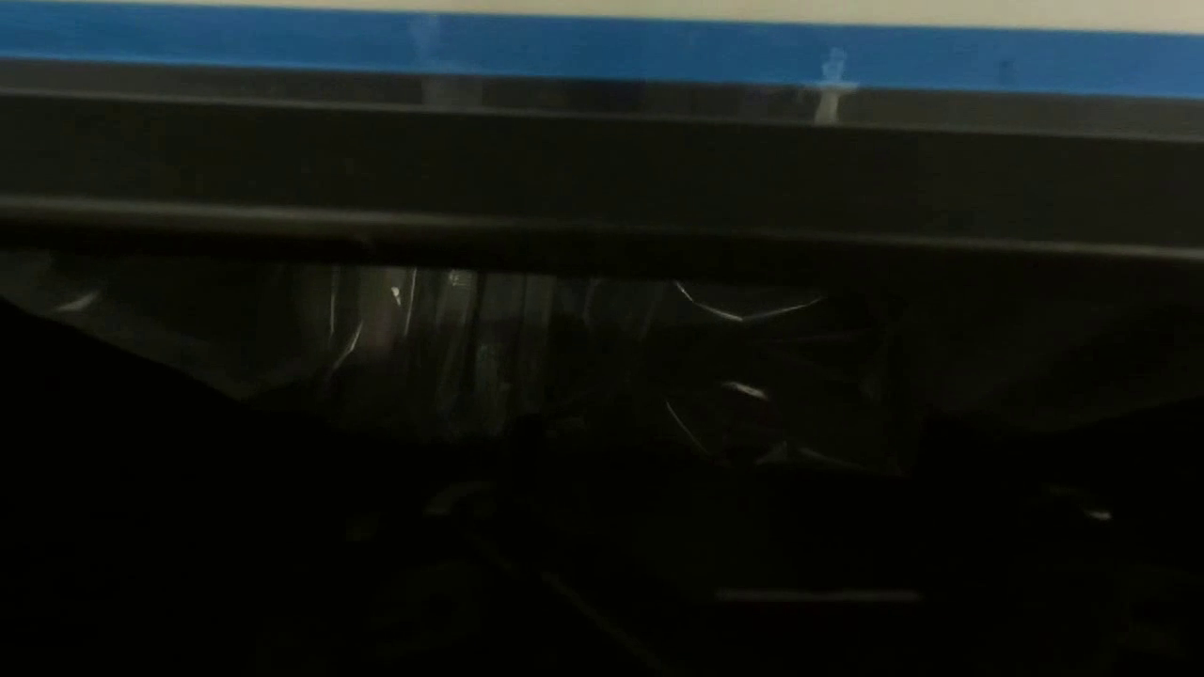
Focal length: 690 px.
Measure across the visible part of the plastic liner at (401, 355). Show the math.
Physical size ≈ 43.2 cm
Opposite edges: (99, 339), (883, 382)
Size in pixels = sqrt((883 - 99)^2 + (382 - 339)^2) = 785 px
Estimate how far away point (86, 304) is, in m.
0.230
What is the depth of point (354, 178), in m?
0.104
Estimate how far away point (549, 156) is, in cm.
10.4
